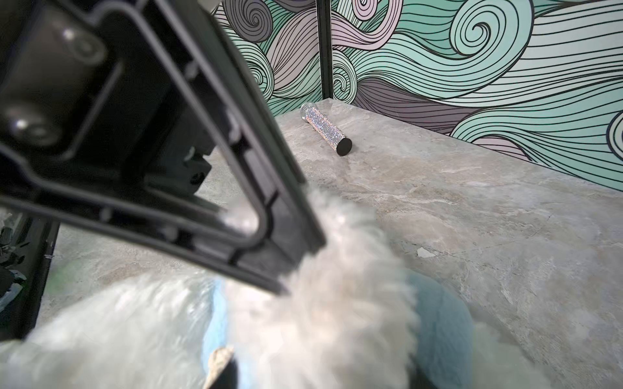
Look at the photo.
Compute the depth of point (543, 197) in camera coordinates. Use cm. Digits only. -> 33.2
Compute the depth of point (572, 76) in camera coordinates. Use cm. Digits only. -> 35.6
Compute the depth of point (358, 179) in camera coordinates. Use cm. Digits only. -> 40.1
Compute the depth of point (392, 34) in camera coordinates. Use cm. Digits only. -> 55.5
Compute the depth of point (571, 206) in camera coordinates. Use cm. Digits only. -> 31.5
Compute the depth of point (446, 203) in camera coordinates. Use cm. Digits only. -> 33.8
